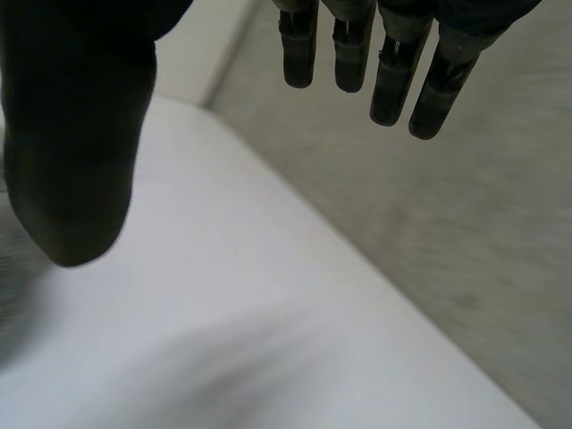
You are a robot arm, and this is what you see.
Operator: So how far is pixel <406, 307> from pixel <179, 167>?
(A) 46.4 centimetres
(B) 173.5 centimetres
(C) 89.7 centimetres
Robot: A
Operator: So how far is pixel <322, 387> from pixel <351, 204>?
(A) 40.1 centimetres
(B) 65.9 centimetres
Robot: A
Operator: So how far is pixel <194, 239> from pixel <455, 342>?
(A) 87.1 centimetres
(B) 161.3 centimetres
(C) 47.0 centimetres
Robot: C
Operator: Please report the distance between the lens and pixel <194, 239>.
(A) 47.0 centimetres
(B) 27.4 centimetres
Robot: A
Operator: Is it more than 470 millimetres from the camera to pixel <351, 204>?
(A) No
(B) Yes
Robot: B
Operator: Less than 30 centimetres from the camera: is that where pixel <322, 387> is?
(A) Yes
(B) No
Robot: B
